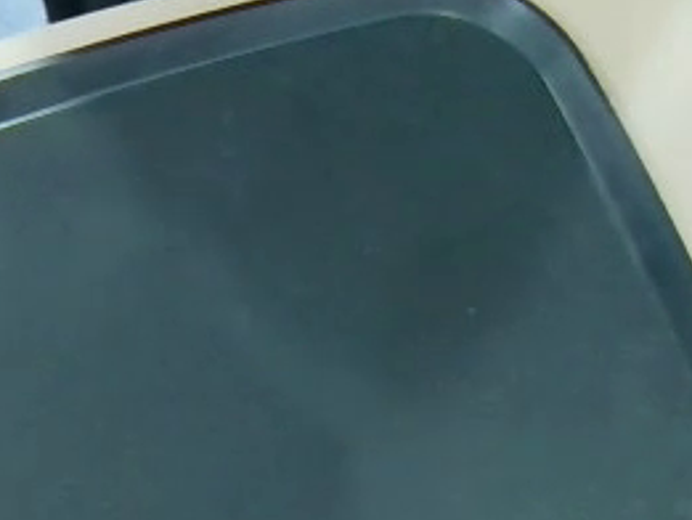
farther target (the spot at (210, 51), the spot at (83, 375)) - the spot at (210, 51)
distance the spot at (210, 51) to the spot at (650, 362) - 19.9cm
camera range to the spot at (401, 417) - 31.6cm
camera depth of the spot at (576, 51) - 37.2cm
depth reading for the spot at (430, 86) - 37.0cm
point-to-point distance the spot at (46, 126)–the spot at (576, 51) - 20.6cm
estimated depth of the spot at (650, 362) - 33.9cm
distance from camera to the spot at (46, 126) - 33.9cm
